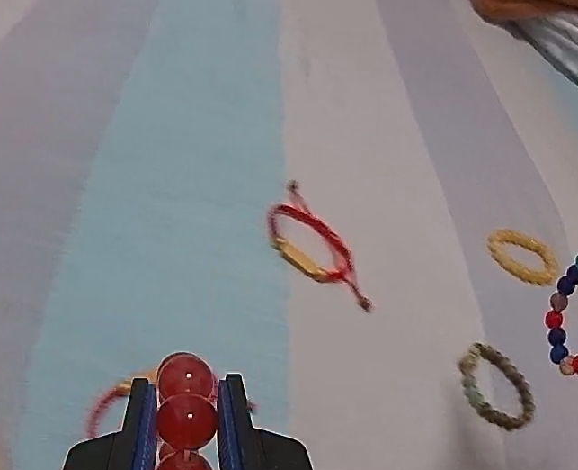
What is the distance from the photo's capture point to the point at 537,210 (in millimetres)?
525

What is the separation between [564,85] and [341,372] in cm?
71.2

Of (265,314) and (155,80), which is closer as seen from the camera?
(265,314)

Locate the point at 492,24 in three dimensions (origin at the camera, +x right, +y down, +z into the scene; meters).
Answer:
(0.355, -0.352, 0.851)

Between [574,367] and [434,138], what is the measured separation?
364mm

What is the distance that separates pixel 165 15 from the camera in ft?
1.94

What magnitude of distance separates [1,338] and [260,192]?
0.723 feet

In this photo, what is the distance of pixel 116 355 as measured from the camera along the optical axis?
298 millimetres

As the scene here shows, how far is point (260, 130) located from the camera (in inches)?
18.95

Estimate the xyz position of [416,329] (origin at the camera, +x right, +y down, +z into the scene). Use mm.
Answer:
(89, 64, 373)

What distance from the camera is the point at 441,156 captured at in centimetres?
53.5

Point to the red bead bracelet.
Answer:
(183, 468)

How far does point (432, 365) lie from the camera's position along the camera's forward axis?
14.08 inches

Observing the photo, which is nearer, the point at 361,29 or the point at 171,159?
the point at 171,159

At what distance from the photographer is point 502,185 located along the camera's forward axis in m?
0.53

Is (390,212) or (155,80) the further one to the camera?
(155,80)

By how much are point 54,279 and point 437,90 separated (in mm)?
494

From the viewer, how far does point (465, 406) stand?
1.122ft
